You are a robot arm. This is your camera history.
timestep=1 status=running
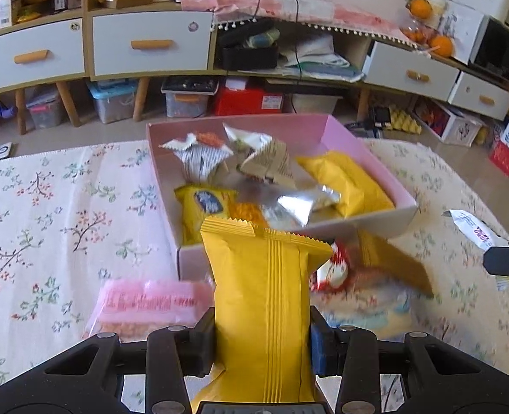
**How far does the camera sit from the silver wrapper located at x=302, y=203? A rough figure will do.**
323 mm

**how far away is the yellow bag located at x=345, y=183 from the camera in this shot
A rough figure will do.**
328 mm

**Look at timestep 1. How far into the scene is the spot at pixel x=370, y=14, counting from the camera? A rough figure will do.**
997 mm

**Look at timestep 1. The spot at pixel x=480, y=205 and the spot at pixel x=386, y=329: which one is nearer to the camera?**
The spot at pixel x=386, y=329

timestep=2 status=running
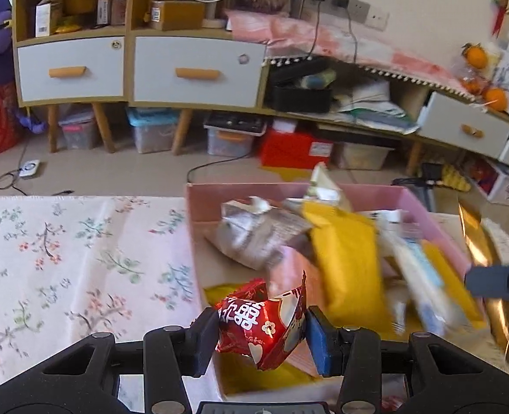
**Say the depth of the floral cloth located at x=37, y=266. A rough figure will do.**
239 mm

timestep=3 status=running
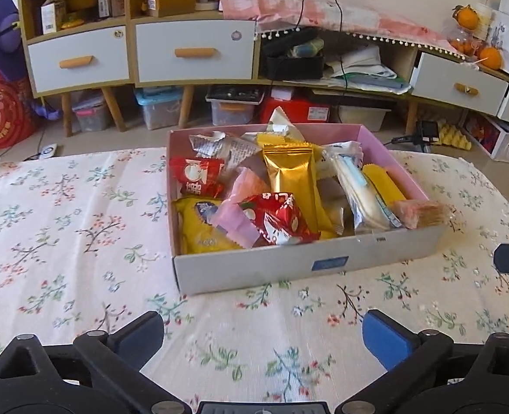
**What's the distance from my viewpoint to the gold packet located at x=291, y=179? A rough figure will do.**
268 mm

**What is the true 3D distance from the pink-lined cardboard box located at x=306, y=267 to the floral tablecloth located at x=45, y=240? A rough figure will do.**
261 mm

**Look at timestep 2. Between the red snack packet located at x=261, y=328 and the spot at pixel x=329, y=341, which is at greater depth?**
The red snack packet located at x=261, y=328

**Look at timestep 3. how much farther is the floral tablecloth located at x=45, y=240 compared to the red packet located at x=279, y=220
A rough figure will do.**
65 mm

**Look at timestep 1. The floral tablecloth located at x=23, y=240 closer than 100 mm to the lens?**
Nope

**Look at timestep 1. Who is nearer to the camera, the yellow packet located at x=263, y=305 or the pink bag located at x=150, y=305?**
The yellow packet

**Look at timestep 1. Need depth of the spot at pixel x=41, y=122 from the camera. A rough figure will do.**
944 mm

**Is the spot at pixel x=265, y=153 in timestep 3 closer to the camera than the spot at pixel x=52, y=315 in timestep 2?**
Nope

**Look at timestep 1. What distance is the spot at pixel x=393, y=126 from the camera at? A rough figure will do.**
1287 mm

